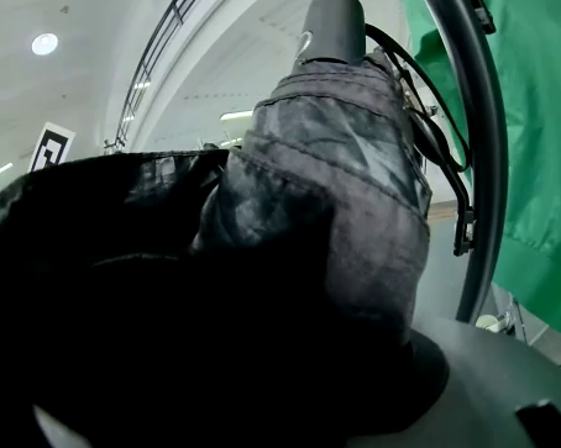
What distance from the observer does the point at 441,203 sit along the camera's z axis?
174.4cm

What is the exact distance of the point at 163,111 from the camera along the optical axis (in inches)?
91.77

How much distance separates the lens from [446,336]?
0.622 meters

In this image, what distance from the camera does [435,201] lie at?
72.37 inches

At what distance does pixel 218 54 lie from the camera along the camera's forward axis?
5.643 ft

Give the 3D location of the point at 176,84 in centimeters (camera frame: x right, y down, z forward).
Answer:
(-143.7, -183.7, 193.8)

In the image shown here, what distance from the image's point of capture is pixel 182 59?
166.2 cm

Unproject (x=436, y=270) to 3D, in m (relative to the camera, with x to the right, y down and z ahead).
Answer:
(1.025, 0.333, 0.996)

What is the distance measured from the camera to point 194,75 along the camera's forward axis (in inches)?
74.86

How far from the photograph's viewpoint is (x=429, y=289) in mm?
925

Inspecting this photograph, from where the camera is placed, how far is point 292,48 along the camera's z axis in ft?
7.627
